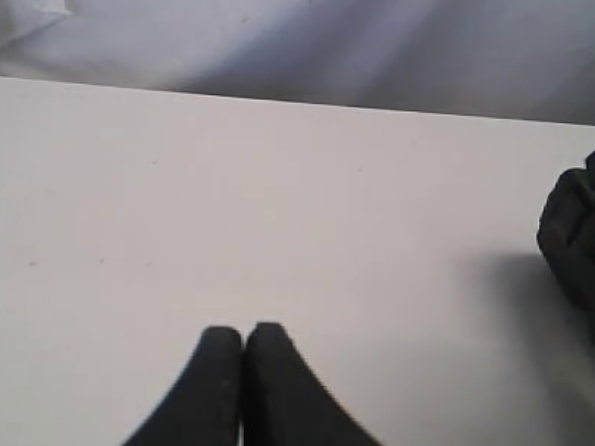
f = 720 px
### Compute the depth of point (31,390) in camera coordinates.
35.8 centimetres or so.

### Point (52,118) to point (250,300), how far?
roughly 29.4 centimetres

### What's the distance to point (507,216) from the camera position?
I'd estimate 54.5 centimetres.

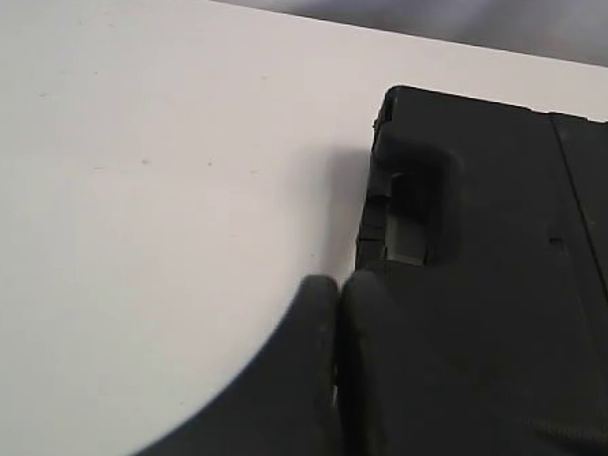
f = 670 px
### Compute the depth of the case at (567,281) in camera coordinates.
31.0 centimetres or so.

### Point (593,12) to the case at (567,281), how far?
roughly 61.8 centimetres

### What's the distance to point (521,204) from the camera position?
I'd estimate 35.3 centimetres.

